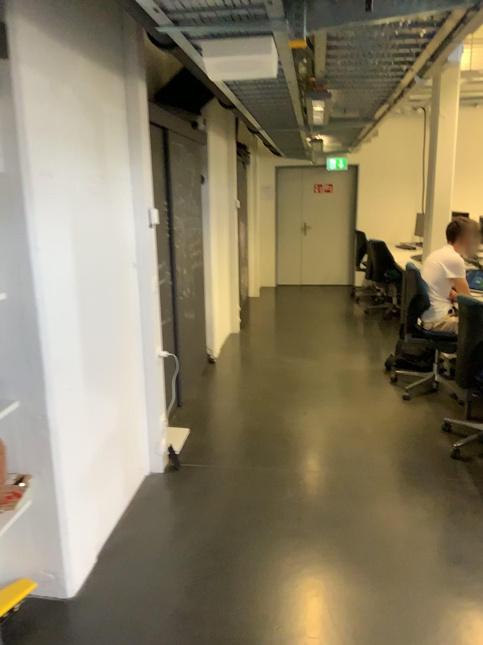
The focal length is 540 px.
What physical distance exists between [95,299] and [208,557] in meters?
1.25

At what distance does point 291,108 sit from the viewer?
10.8 feet

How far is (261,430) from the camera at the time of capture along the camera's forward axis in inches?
145

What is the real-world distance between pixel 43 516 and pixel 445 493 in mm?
2008

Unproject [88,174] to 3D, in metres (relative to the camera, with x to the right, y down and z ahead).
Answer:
(-0.64, -0.60, 2.27)

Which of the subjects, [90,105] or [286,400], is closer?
[90,105]

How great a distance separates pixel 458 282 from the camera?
401cm

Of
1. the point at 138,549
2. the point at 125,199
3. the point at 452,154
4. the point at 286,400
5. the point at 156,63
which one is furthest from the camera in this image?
the point at 452,154

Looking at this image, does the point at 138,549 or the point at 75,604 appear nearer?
the point at 75,604

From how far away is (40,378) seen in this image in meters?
1.98

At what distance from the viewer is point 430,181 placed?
186 inches

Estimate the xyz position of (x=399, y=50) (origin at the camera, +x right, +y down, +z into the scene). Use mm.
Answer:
(663, -1099, 2230)

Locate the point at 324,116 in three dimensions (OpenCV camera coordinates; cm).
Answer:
(60, -143, 385)

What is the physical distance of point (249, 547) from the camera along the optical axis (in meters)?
2.47

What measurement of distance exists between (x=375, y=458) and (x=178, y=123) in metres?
2.61

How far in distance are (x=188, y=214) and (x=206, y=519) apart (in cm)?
227

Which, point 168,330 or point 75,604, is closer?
point 75,604

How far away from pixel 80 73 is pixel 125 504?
2.05 metres

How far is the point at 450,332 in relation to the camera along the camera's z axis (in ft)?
13.3

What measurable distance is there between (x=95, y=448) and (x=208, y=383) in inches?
87.7

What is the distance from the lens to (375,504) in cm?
278

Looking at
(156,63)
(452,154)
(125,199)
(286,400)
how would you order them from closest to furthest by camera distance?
1. (125,199)
2. (156,63)
3. (286,400)
4. (452,154)

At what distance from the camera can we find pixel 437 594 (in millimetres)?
2150
